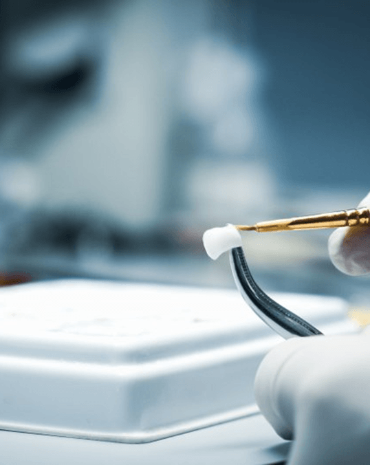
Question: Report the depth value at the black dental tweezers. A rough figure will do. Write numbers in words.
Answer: Two hundred thirty-five millimetres.

